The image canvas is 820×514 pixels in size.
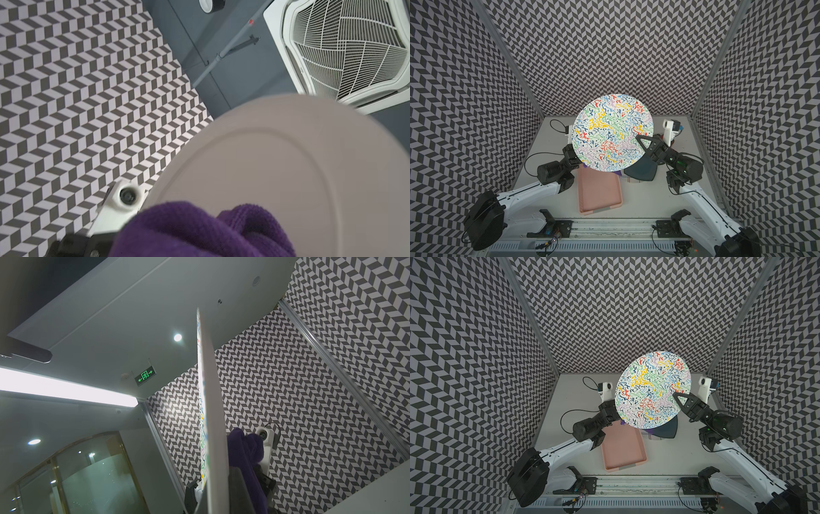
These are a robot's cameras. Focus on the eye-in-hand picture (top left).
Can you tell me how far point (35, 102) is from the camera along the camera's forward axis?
630 mm

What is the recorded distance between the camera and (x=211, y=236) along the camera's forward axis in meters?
0.063

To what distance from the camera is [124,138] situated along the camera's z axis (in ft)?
2.296

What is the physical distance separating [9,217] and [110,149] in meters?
0.252

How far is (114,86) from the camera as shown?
2.378 ft

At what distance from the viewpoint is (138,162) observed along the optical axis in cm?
70.1

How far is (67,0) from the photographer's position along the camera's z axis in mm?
724

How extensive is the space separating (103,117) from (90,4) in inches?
12.23

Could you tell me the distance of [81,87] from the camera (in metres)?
0.684

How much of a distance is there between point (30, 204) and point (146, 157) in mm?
286

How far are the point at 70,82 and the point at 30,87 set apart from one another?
3.33 inches

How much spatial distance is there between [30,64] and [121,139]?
26.1 centimetres

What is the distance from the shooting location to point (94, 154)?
2.149 ft

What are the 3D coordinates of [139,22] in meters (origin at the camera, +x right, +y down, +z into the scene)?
(-0.199, -0.308, 0.811)

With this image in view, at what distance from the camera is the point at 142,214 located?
70 millimetres

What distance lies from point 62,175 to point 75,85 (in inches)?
8.89

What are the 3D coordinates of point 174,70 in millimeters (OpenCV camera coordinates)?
(-96, -179, 827)

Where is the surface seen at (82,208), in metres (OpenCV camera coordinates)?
(-0.312, 0.194, 0.608)
